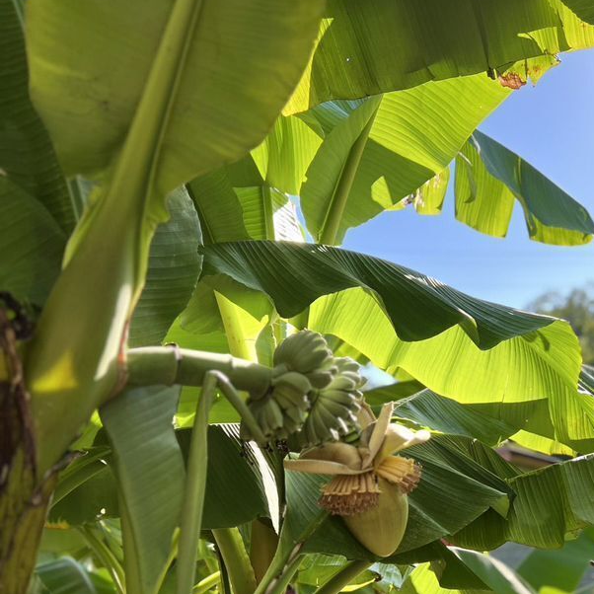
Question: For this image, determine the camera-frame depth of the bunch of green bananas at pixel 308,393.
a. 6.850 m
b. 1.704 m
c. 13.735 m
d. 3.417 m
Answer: b. 1.704 m

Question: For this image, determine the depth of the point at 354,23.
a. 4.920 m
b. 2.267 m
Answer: b. 2.267 m

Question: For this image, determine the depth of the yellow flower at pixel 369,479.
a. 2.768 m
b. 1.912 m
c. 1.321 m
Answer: b. 1.912 m

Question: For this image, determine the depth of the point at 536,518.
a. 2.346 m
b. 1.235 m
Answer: a. 2.346 m

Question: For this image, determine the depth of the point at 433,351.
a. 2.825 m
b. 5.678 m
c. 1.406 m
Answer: a. 2.825 m

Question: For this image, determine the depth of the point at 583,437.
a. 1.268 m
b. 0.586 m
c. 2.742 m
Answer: c. 2.742 m

